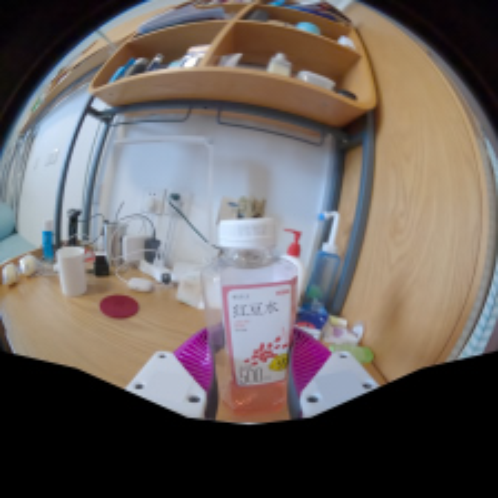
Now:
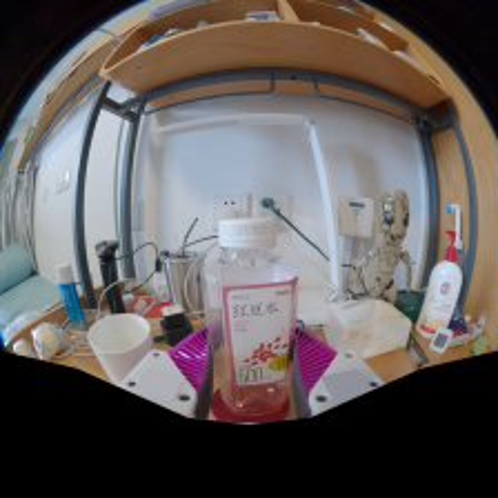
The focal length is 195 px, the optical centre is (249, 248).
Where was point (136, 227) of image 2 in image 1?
[95, 202]
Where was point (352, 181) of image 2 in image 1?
[242, 187]
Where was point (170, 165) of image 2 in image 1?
[123, 161]
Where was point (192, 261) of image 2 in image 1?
[117, 227]
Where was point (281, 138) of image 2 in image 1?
[195, 151]
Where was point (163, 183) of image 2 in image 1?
[116, 173]
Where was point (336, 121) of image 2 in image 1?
[244, 139]
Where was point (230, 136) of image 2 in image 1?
[163, 146]
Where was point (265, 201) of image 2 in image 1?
[174, 195]
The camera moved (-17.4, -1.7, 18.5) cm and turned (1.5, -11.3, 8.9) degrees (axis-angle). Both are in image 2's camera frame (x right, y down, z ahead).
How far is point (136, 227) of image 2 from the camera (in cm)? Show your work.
In image 1: (95, 202)
Lens distortion: too large to triangulate
Depth by eye ≈ 46.4 cm
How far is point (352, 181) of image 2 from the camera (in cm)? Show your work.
In image 1: (242, 187)
Lens distortion: too large to triangulate
Depth by eye ≈ 38.6 cm
